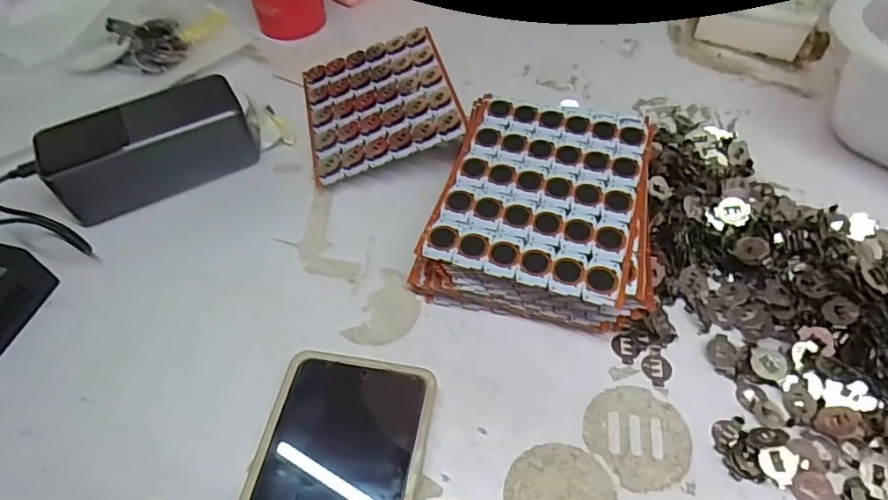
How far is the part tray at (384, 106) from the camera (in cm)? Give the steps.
Edge pixels: (309, 137), (452, 85)
Actual size ≈ 12.0 cm
Apparent size = √((452 − 309)² + (137 − 85)²) = 152 px
Focal length ≈ 540 px
Distance from the camera = focal length × actual size ÷ apparent size = 540 × 12.0 ÷ 152 = 42.6 cm
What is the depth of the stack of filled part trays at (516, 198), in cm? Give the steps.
Edge pixels: (408, 273), (652, 272)
Actual size ≈ 15.9 cm
Apparent size = √((652 − 408)² + (273 − 272)²) = 244 px
Distance from the camera = focal length × actual size ÷ apparent size = 540 × 15.9 ÷ 244 = 35.2 cm
